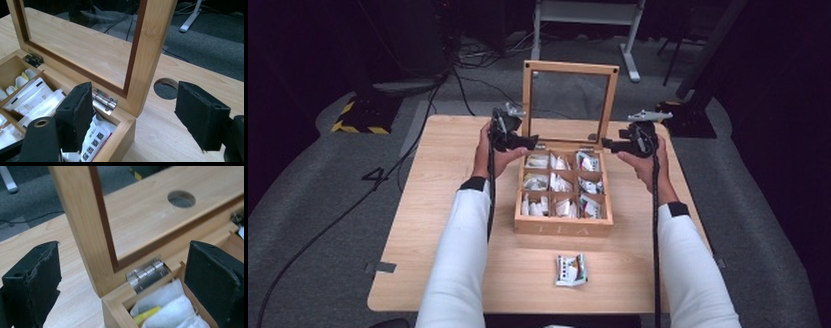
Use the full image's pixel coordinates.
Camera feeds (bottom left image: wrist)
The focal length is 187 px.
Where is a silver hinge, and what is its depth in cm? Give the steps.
Location: (148, 273)
Edge pixels: (142, 265), (153, 282)
Apparent size = √((153 − 142)² + (282 − 265)²) = 20 px
Real size ≈ 1.8 cm
Distance = focal length × real size / apparent size = 187 × 1.8 / 20 = 16.8 cm
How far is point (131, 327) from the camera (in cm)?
13.9
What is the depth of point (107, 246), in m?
0.132
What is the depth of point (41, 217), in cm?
123.9
